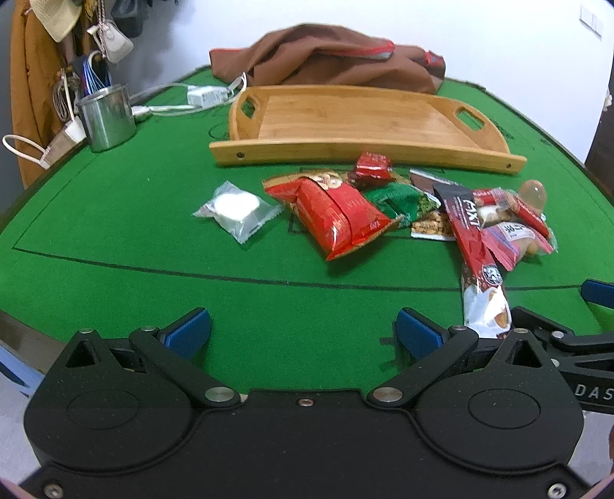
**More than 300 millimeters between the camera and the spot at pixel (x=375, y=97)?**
Yep

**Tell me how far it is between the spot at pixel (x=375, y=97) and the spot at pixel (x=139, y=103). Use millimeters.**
Approximately 519 millimeters

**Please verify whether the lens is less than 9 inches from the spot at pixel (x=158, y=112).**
Nope

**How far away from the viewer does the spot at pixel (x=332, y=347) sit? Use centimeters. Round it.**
Approximately 15 centimeters

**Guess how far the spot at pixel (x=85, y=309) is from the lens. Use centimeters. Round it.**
Approximately 15 centimeters

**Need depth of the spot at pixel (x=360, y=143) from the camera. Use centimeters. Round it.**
Approximately 27 centimeters

